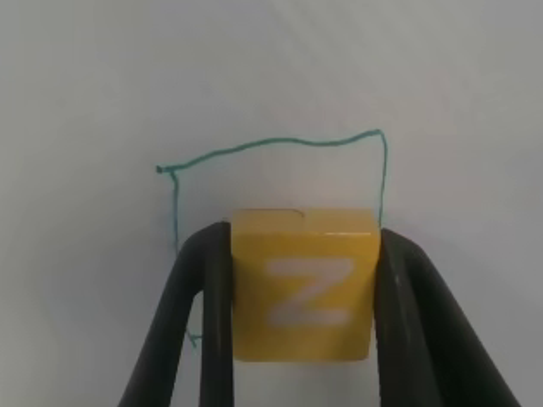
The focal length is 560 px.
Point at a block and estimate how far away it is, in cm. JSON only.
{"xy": [304, 250], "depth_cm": 11.4}
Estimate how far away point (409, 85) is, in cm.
11.9
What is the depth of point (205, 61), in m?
0.114
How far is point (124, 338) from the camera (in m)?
0.143
